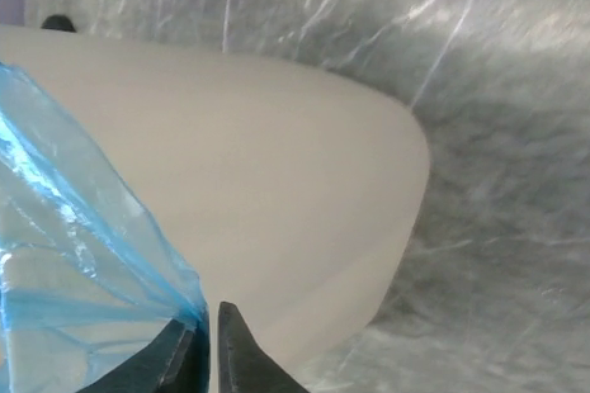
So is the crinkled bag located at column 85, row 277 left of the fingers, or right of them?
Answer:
My answer: left.
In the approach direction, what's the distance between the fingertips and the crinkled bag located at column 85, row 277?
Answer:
Roughly 13 mm ahead of the tips.
